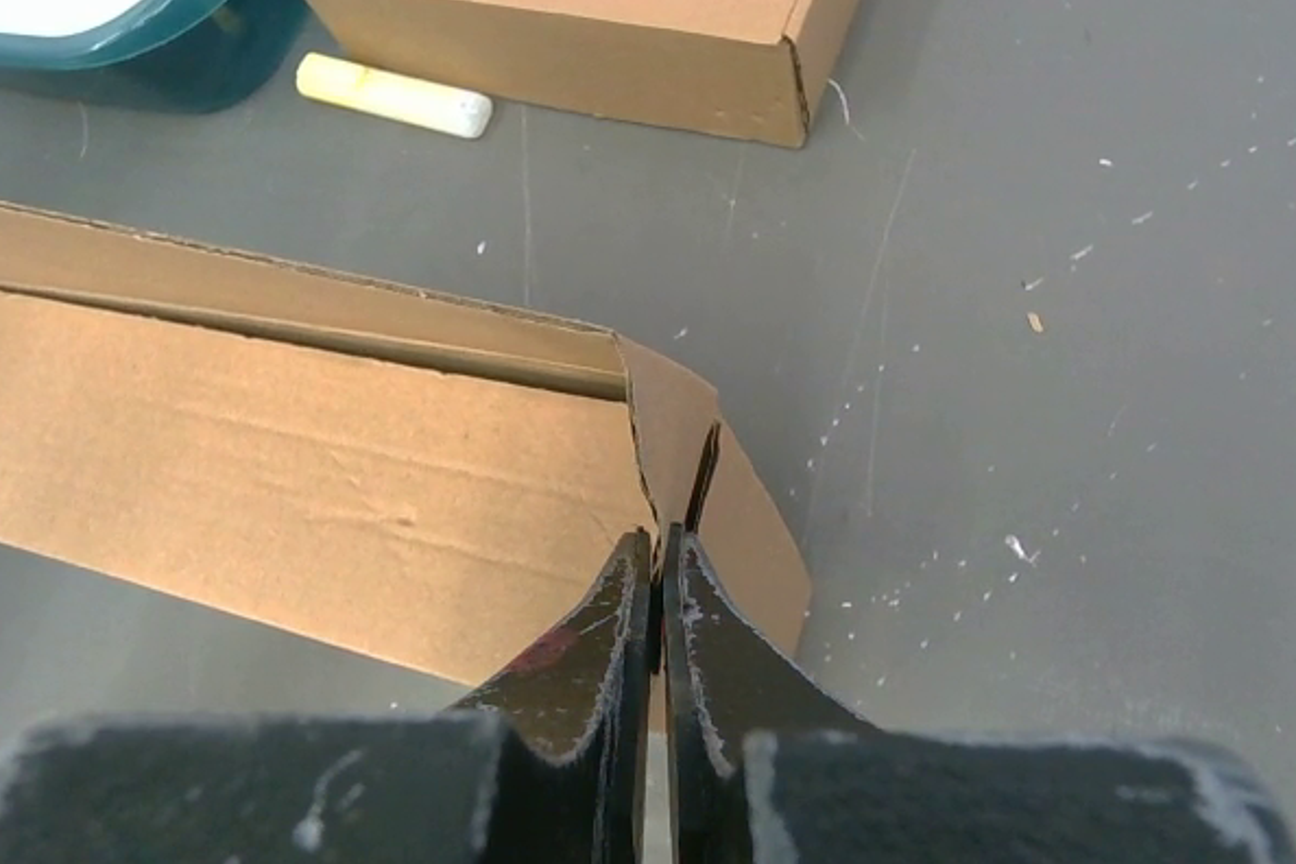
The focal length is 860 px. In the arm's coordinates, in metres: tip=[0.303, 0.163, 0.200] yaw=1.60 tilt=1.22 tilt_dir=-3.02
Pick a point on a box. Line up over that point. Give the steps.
Box: at (699, 18)
Where the gripper would land: (792, 650)
Offset right in the picture ≈ -0.018 m
Offset up in the picture ≈ 0.240 m
Picture right, in the arm's axes = (cos(yaw), sin(yaw)) = (cos(1.60), sin(1.60)) = (-0.029, 1.000)
Picture up, in the arm's axes = (-sin(yaw), cos(yaw)) = (-1.000, -0.029)
Move = offset right × picture right + offset up × picture up = -0.018 × (-0.029, 1.000) + 0.240 × (-1.000, -0.029) = (-0.239, -0.025) m
New position = tip + move = (0.303, 0.163) + (-0.239, -0.025) = (0.064, 0.138) m
Distance to move = √((-0.239)² + (-0.025)²) = 0.240 m
Lined up to begin with (within 0.02 m)? 0.240 ≥ 0.02, so no
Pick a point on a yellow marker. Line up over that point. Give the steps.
Yellow marker: at (385, 94)
Where the gripper would land: (792, 650)
Offset right in the picture ≈ -0.193 m
Offset up in the picture ≈ 0.278 m
Picture right, in the arm's axes = (cos(yaw), sin(yaw)) = (cos(1.60), sin(1.60)) = (-0.029, 1.000)
Picture up, in the arm's axes = (-sin(yaw), cos(yaw)) = (-1.000, -0.029)
Move = offset right × picture right + offset up × picture up = -0.193 × (-0.029, 1.000) + 0.278 × (-1.000, -0.029) = (-0.272, -0.201) m
New position = tip + move = (0.303, 0.163) + (-0.272, -0.201) = (0.031, -0.038) m
Distance to move = √((-0.272)² + (-0.201)²) = 0.338 m
Lined up to begin with (within 0.02 m)? 0.338 ≥ 0.02, so no
